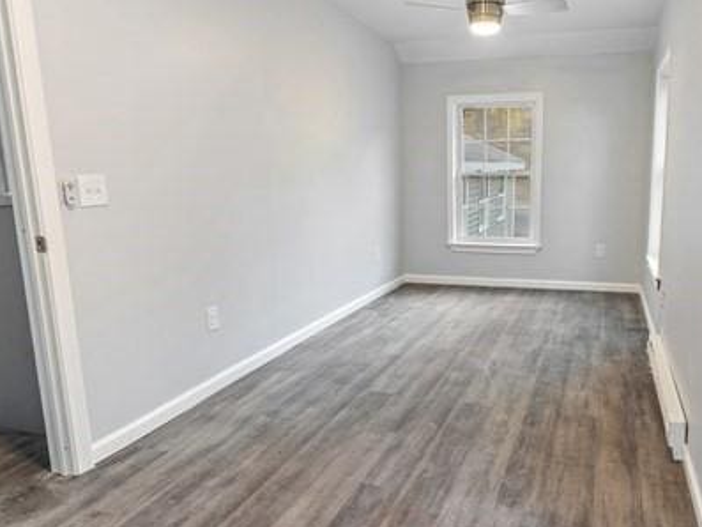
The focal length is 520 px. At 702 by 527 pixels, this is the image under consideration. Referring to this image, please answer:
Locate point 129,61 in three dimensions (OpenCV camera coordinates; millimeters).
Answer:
(-954, -892, 2370)

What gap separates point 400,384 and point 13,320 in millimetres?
1977

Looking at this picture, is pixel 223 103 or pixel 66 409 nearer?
pixel 66 409

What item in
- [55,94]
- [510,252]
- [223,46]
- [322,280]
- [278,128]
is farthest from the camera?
[510,252]

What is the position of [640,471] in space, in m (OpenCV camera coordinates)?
(1.17, 0.84, 2.04)

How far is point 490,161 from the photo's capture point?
17.2 feet

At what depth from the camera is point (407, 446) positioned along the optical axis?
2.37 m

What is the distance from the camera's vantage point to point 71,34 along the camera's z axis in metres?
2.13

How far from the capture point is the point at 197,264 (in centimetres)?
284

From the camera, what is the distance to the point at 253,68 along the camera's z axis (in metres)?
3.13

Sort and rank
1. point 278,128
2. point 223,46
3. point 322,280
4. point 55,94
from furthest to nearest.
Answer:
point 322,280, point 278,128, point 223,46, point 55,94

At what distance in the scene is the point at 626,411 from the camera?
2.55m

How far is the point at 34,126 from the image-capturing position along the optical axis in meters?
2.02

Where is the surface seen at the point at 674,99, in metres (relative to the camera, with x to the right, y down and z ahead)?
(1.83, -0.92, 2.73)

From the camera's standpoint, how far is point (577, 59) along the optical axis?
4660 mm

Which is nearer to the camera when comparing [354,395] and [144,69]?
[144,69]

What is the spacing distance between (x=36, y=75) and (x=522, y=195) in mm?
4290

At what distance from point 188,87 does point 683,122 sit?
246cm

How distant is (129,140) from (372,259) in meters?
2.81

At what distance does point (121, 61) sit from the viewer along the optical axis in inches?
91.7

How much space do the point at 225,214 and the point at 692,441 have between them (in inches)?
97.4

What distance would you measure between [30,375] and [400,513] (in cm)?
197

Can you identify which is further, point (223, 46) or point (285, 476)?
point (223, 46)
